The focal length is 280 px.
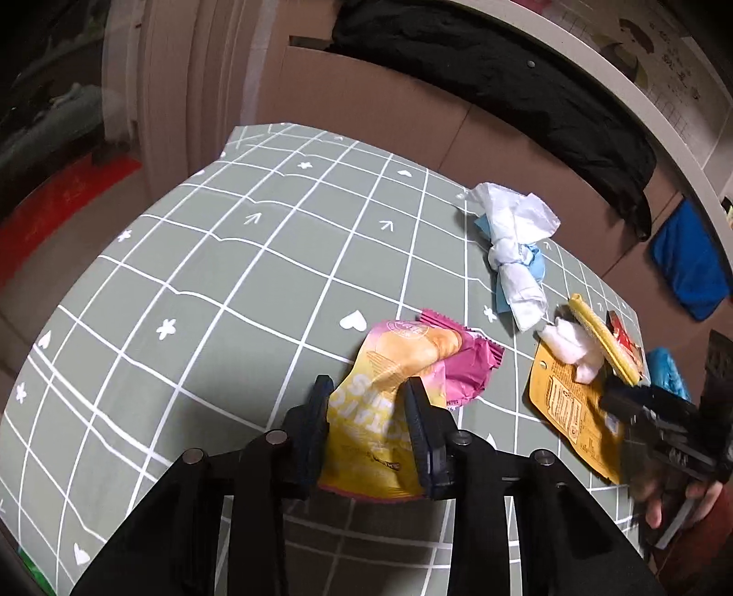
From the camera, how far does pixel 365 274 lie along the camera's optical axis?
0.587ft

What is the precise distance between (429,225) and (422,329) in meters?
0.130

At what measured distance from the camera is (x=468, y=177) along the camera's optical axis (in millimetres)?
494

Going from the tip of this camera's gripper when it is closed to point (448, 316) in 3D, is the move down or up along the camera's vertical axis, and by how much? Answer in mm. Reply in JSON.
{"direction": "up", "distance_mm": 30}

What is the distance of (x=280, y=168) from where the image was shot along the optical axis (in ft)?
0.742

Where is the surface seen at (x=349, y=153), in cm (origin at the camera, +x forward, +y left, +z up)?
(27.3, 1.9, 17.0)

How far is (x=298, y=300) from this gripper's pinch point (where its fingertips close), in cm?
6.0

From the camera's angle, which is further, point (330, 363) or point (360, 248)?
point (360, 248)

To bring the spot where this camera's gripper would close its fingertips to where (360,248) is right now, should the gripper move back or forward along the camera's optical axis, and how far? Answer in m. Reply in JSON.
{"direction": "forward", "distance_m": 0.060}

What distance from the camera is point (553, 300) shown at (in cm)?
23.4

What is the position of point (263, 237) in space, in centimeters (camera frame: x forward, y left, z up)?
(17.3, 6.8, 4.7)

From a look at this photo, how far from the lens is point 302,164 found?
238 millimetres

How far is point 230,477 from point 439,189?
0.977 ft

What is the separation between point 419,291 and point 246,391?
0.402 ft

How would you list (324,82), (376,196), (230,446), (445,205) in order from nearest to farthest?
(230,446) < (376,196) < (445,205) < (324,82)

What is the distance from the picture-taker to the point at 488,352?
13.6cm

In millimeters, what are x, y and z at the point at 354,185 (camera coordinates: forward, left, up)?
(235, 12, 111)

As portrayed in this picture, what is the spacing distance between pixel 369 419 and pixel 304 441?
0.106ft

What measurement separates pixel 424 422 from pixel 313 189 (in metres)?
0.200

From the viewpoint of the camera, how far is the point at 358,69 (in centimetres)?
41.7

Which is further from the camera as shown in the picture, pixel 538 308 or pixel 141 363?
pixel 538 308

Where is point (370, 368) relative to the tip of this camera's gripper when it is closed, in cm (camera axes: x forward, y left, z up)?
(-1.3, -0.1, 1.0)

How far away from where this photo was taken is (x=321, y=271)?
0.170 meters

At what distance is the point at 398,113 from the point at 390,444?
0.574 metres

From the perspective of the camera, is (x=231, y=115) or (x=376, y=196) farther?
(x=231, y=115)

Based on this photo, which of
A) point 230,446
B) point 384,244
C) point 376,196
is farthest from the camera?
point 376,196

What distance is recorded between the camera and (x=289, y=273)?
16.2cm
